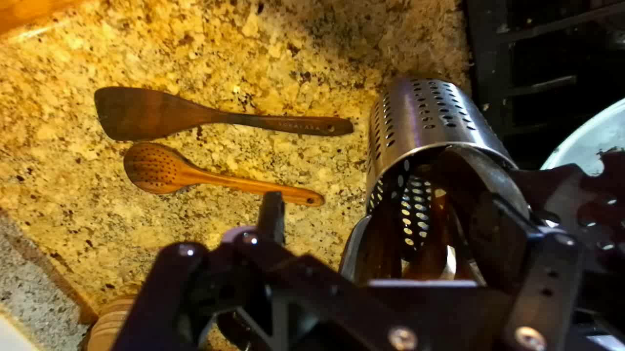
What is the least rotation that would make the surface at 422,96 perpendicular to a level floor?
1 degree.
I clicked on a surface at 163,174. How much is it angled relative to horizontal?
1 degree.
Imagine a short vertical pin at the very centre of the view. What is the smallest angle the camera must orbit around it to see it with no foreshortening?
57 degrees.
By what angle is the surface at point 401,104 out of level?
89 degrees.
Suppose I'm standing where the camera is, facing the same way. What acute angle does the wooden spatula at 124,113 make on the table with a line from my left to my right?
3 degrees.
